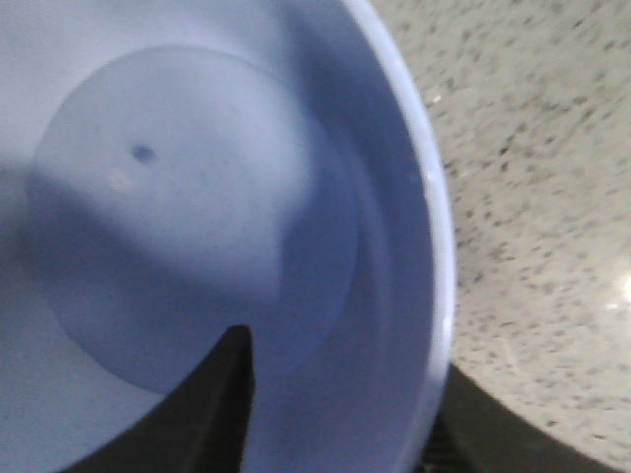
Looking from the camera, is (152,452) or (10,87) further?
(10,87)

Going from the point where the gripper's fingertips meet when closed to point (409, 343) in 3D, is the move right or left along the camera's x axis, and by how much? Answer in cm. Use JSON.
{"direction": "right", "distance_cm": 1.7}

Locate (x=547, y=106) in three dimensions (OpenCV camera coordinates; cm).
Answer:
(6.3, -3.3, 13.4)

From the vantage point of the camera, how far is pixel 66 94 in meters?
0.157

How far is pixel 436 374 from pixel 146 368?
11.0 cm

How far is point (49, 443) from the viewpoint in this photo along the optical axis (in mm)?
133

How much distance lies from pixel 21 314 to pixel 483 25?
0.546 ft

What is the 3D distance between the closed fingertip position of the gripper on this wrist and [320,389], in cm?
2.0

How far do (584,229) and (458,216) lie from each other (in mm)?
33

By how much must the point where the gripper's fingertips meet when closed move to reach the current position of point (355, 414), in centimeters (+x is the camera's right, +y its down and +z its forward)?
(0.7, 1.0, -0.9)

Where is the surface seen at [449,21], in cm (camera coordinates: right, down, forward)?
(3.6, -5.8, 13.7)

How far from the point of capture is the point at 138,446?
68 mm

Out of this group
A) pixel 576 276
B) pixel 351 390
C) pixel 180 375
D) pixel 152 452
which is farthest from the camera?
pixel 180 375

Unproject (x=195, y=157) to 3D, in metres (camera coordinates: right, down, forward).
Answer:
(-0.039, -0.022, 0.153)

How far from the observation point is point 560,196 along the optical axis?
0.135 meters

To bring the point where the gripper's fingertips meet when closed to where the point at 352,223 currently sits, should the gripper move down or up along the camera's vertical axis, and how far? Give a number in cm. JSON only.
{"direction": "up", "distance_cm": 3.3}

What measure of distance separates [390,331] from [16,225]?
0.130 m

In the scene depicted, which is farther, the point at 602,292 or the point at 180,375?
the point at 180,375

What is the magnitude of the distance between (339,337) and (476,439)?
0.076 m

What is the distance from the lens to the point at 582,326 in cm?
13.8

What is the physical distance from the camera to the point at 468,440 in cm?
6.7

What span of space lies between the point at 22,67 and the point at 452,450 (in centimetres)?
15.7

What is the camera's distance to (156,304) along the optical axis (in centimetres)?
16.0

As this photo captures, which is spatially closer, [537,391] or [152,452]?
[152,452]

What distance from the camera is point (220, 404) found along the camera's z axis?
0.267ft

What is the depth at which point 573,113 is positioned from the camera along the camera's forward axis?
133 mm

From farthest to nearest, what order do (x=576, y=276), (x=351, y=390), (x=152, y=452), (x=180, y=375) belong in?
(x=180, y=375), (x=576, y=276), (x=351, y=390), (x=152, y=452)
